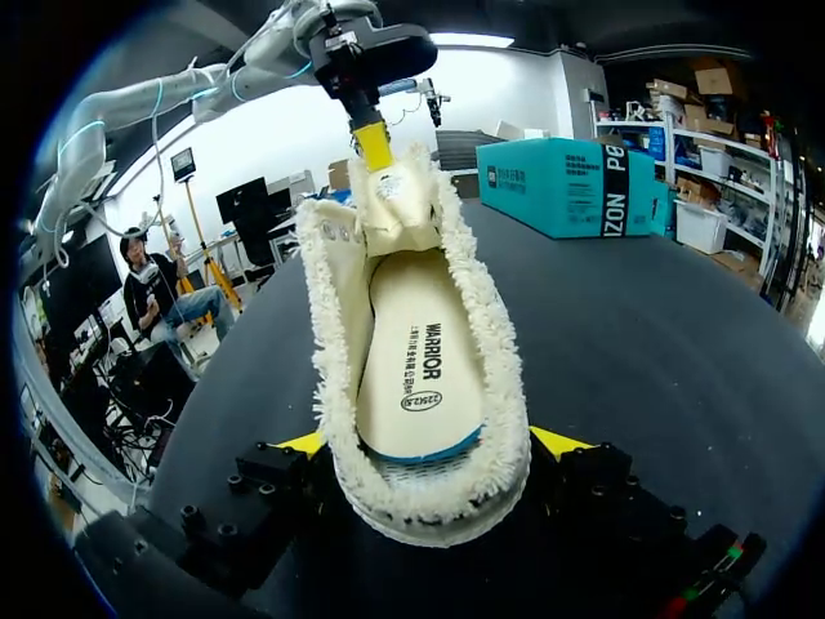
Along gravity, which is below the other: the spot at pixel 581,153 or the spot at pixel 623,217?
spot at pixel 623,217
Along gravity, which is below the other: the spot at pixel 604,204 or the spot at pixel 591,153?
spot at pixel 604,204
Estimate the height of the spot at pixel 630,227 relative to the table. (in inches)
0.7
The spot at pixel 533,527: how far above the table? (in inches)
0.0
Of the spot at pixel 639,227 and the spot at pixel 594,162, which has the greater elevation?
spot at pixel 594,162
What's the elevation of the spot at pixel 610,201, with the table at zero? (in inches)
2.3
